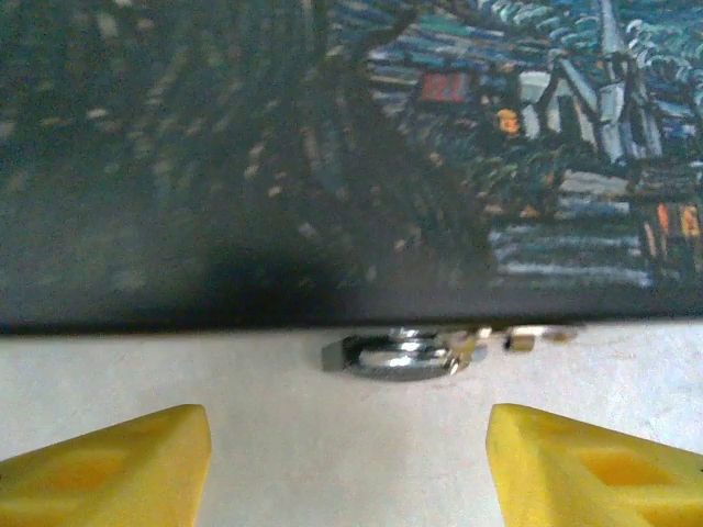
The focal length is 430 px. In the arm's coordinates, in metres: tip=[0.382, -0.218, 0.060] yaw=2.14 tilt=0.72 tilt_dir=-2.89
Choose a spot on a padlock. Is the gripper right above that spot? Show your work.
Padlock: at (401, 352)
Where the gripper would land: (314, 410)
Offset right in the picture ≈ 0.006 m
Offset up in the picture ≈ 0.015 m
Picture right, in the arm's axes = (cos(yaw), sin(yaw)) = (cos(2.14), sin(2.14)) = (-0.539, 0.842)
Picture up, in the arm's axes = (-sin(yaw), cos(yaw)) = (-0.842, -0.539)
Move = offset right × picture right + offset up × picture up = 0.006 × (-0.539, 0.842) + 0.015 × (-0.842, -0.539) = (-0.016, -0.003) m
Goal = tip + move = (0.382, -0.218) + (-0.016, -0.003) = (0.366, -0.221) m
Length of the move = √((-0.016)² + (-0.003)²) = 0.016 m
Lined up (within 0.02 m)? 0.016 < 0.02, so yes
